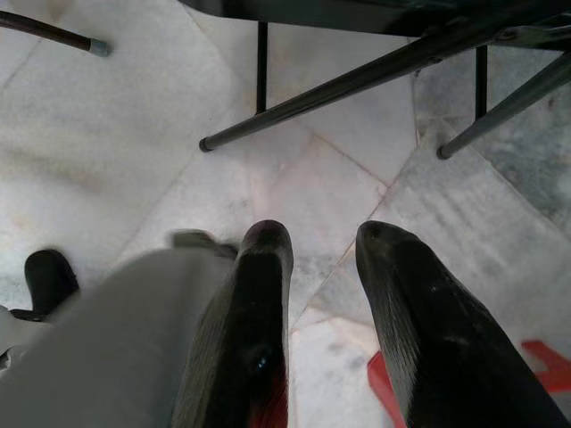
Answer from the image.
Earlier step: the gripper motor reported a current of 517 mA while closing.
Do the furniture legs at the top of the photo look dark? Yes, they're black.
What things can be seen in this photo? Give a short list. Gripper fingers, dark furniture legs, tiled floor, something red, a blurry grey shape, a dark shoe-like object
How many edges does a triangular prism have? Nine edges
Work out how far the point located at <357, 79> is from the camera's viewpoint. about 335mm
Compute the depth of the spot at <91, 260> in camera coordinates. about 623mm
How far off is the spot at <484, 281> from whoever took this picture? about 687mm
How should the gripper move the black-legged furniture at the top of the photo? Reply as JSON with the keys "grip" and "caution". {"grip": "close the fingers firmly around one of the thin black legs", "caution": "pull slowly so it doesn't tip or scrape the floor"}
How much depth separates the spot at <284, 391> from the spot at <300, 166>? about 590mm
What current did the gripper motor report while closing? The gripper motor reported a current of 517 mA.
